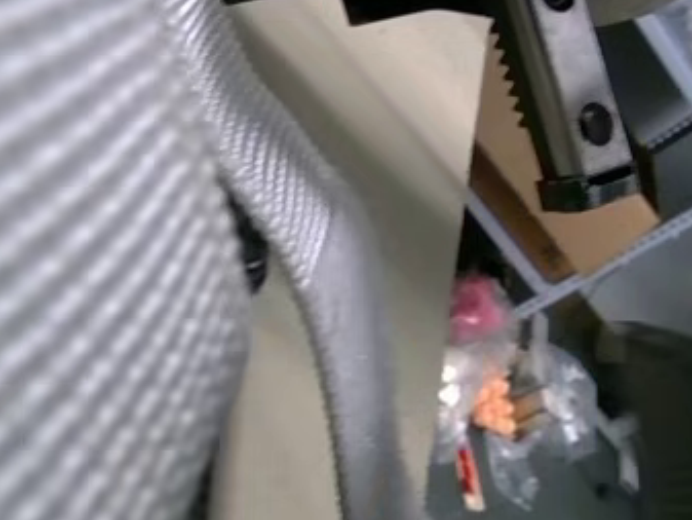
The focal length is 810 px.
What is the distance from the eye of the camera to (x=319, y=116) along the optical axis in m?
0.220

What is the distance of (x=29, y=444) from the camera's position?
0.065 meters

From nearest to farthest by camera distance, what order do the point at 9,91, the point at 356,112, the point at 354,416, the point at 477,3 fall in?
1. the point at 9,91
2. the point at 354,416
3. the point at 477,3
4. the point at 356,112

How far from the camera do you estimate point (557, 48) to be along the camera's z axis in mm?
114

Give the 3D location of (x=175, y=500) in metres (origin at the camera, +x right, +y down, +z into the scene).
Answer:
(-0.018, 0.025, 0.083)

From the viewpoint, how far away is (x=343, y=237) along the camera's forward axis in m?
0.110

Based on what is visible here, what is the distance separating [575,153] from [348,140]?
120mm

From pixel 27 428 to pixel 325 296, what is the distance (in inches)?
1.81

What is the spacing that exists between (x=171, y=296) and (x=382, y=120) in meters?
0.184

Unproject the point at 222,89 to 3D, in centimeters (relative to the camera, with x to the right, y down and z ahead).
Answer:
(-1.4, -1.9, 9.2)

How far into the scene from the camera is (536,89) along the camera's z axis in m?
0.116

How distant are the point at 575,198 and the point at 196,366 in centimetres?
6.2

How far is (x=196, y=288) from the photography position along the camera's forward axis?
3.23 inches

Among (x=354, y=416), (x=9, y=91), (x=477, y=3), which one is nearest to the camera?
(x=9, y=91)

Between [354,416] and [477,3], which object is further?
[477,3]

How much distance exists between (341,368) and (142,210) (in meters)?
0.039

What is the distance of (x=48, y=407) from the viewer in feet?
0.219

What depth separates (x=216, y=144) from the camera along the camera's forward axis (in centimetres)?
8.8

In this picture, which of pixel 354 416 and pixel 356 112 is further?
pixel 356 112

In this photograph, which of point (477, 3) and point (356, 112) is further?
point (356, 112)

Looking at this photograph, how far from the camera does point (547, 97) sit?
0.115m

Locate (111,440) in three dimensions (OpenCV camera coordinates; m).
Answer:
(-0.021, 0.016, 0.072)

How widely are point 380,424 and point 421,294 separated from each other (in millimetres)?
112
